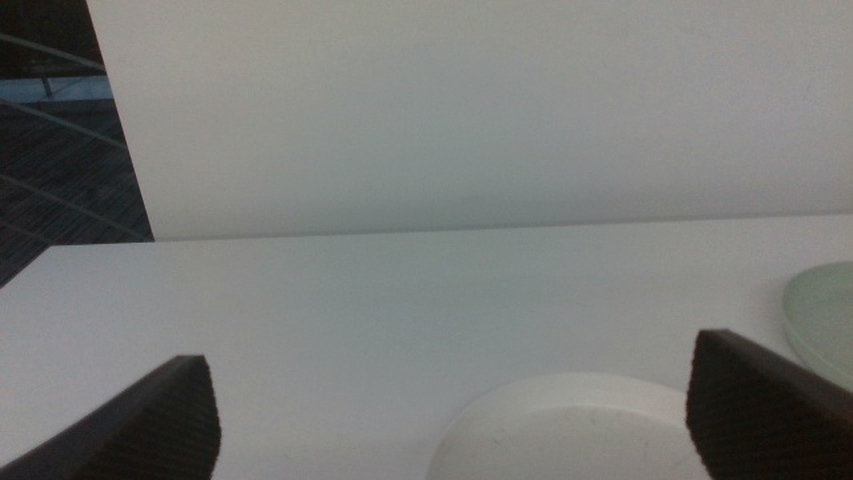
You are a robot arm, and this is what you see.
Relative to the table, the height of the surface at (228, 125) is 10.2 centimeters.
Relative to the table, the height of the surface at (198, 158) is 6.9 centimeters.
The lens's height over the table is 26.1 centimeters.
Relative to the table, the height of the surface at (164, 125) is 10.4 centimeters.
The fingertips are 17.9 centimeters off the table.
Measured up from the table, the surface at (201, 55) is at 16.7 centimeters.
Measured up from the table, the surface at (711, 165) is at 4.1 centimeters.
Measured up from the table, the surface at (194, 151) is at 7.7 centimeters.
